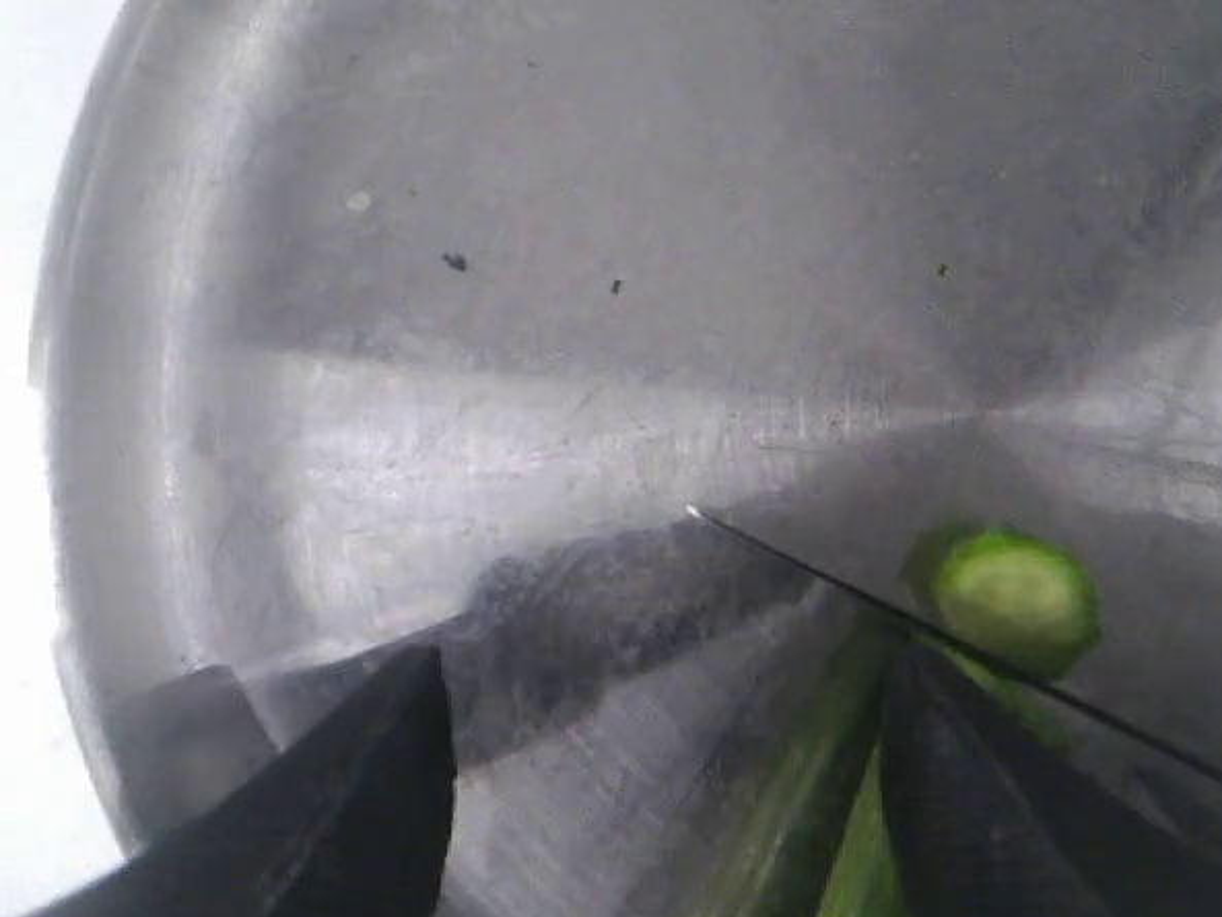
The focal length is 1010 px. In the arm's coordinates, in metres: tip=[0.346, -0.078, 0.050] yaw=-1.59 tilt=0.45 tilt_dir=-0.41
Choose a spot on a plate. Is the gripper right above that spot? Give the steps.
Plate: at (518, 310)
Going straight down, the gripper lands at: (641, 687)
Error right in the picture ≈ -0.018 m
Error up in the picture ≈ 0.053 m
Picture right, in the arm's axes = (cos(yaw), sin(yaw)) = (cos(-1.59), sin(-1.59)) = (-0.019, -1.000)
Picture up, in the arm's axes = (-sin(yaw), cos(yaw)) = (1.000, -0.019)
Move = error right × picture right + error up × picture up = -0.018 × (-0.019, -1.000) + 0.053 × (1.000, -0.019) = (0.053, 0.017) m
New position = tip + move = (0.346, -0.078) + (0.053, 0.017) = (0.399, -0.061) m
Distance to move = √(0.053² + 0.017²) = 0.056 m
Lined up (within 0.02 m)? 0.056 ≥ 0.02, so no
